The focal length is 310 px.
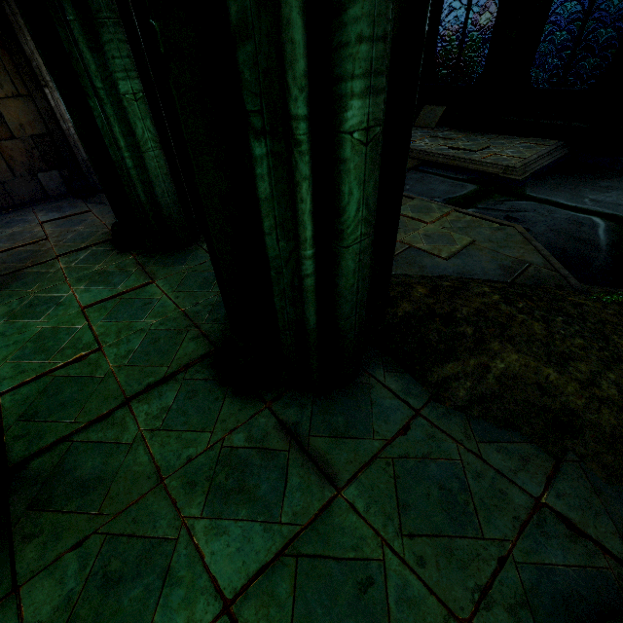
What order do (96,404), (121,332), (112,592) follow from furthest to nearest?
(121,332), (96,404), (112,592)

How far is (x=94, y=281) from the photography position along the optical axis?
3.82 meters

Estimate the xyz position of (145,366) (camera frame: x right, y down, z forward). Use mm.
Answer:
(-1453, 481, 2727)

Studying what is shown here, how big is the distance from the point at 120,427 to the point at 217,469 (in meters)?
0.88

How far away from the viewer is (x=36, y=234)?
195 inches

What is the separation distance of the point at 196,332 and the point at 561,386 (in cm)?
304

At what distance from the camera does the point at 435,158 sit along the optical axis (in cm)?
830

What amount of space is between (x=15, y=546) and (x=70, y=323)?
2.05 m

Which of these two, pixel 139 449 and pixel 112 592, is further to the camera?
pixel 139 449

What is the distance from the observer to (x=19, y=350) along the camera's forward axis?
2.95m

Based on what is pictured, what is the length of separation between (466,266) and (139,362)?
3937 mm

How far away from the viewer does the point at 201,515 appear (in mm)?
1828

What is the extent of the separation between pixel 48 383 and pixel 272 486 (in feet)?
7.18

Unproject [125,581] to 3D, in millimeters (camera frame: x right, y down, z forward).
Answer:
(-975, 1413, 1630)

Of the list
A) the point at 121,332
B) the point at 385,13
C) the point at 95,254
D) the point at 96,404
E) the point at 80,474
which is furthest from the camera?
the point at 95,254

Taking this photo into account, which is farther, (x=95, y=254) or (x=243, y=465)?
(x=95, y=254)

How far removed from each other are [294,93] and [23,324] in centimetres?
375

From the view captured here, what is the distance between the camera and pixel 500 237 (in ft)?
15.2

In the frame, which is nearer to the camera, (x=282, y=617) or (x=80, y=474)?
(x=282, y=617)

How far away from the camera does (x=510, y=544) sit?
66.3 inches

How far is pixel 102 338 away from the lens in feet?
10.1

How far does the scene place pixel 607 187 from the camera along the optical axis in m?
6.75

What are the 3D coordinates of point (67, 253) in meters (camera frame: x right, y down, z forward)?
(-3.48, -0.83, 4.45)
